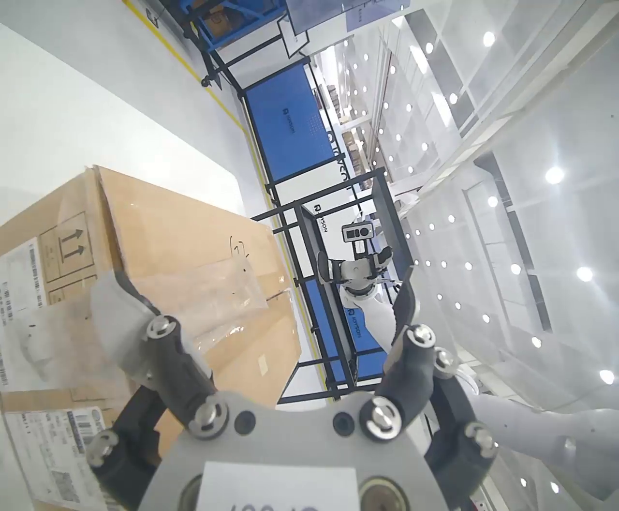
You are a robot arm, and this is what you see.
Quick sanity check: pixel (264, 391) more than 0.3ft out from the camera? Answer yes or no.
yes
Estimate the true distance between pixel (258, 27) and pixel (57, 242). I need it in feet. Number only.
11.7
How far back is pixel (258, 27) relative to pixel (57, 242), as seen by the camera in feet? Number only.
7.8
What's the camera's distance to pixel (465, 278) in feet? Number only.
17.1
Looking at this photo, is pixel (493, 67) or pixel (531, 213) farther from where the picture was taken?
pixel (531, 213)
